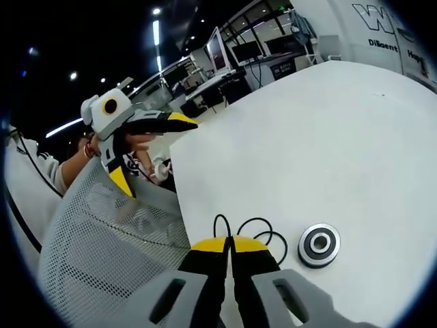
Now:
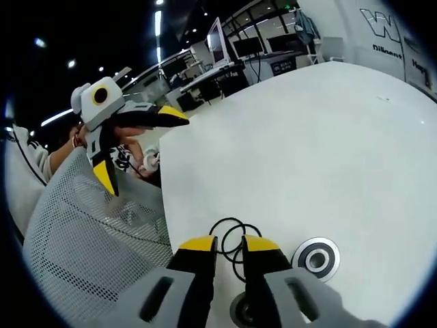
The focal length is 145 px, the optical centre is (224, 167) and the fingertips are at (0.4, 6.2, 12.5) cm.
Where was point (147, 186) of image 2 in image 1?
[162, 192]
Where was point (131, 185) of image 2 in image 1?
[146, 190]
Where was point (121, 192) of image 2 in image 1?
[138, 196]
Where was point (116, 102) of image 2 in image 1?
[126, 111]
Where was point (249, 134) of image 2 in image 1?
[255, 138]
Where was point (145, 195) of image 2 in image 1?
[161, 200]
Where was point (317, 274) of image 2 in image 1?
[321, 255]
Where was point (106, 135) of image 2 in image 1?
[118, 143]
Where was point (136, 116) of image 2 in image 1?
[146, 123]
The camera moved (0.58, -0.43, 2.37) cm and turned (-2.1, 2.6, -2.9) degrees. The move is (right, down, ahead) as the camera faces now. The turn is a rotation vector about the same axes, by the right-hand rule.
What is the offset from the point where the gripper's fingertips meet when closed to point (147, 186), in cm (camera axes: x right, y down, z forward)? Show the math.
In image 1: (162, 192)
Lens distortion: too large to triangulate
Estimated depth ≈ 24.5 cm
Right of the camera ≈ -14.5 cm
Down from the camera ≈ 3.6 cm
From the fingertips = (right, down, depth) - fingertips = (-14.5, 3.6, 24.5) - (0.4, 6.2, 12.5) = (-14.9, -2.6, 12.0) cm
Is that point where the fingertips would close? no
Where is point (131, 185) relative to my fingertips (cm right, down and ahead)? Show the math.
In image 1: (146, 190)
Lens distortion: too large to triangulate
Estimated depth ≈ 21.3 cm
Right of the camera ≈ -16.2 cm
Down from the camera ≈ 3.0 cm
From the fingertips = (right, down, depth) - fingertips = (-16.2, 3.0, 21.3) - (0.4, 6.2, 12.5) = (-16.6, -3.2, 8.8) cm
Is that point where the fingertips would close? no
